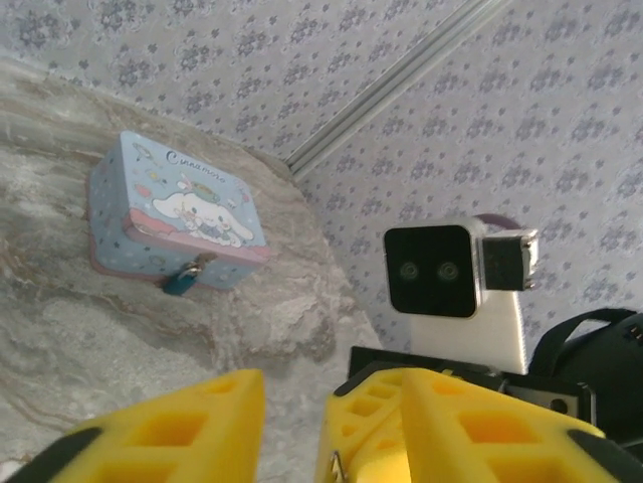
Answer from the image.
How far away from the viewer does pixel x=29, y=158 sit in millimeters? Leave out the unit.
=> 380
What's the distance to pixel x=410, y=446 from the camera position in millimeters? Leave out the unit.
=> 85
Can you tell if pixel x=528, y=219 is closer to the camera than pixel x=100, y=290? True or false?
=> false
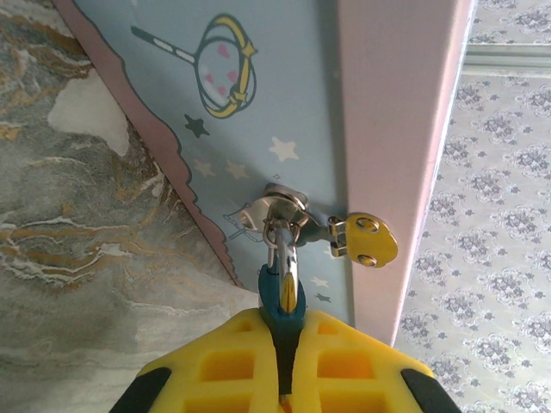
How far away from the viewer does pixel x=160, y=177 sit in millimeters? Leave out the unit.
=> 104
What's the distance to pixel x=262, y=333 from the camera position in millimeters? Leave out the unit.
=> 78
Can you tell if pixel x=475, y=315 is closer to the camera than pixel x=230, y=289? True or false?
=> false
